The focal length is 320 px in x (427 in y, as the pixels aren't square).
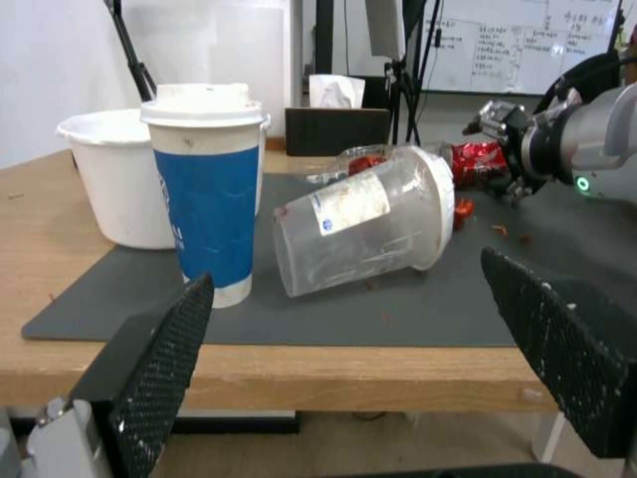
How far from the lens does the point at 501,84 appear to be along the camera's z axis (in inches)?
94.71

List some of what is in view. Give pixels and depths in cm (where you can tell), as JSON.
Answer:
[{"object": "clear cup", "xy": [369, 220]}, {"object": "blue cup", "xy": [206, 192], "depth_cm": 22.2}]

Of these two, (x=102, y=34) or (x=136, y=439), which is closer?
(x=136, y=439)

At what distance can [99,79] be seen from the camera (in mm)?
742

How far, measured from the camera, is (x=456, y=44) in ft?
7.589

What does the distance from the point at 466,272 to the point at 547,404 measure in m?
0.118

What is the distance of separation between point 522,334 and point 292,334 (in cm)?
16.3

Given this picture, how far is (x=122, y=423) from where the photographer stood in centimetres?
6.7

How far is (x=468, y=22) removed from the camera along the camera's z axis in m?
2.274

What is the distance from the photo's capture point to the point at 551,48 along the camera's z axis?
7.657 ft

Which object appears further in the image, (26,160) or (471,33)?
(471,33)

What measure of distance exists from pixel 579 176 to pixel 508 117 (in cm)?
12.6

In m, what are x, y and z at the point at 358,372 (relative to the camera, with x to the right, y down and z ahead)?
(0.027, 0.063, 0.206)

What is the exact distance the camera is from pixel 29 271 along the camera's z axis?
0.300 m

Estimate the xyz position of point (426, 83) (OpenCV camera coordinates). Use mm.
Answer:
(822, -891, 2398)

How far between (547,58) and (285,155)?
8.437 feet

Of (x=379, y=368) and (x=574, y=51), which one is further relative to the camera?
(x=574, y=51)

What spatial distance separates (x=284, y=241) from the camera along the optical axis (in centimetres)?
24.6
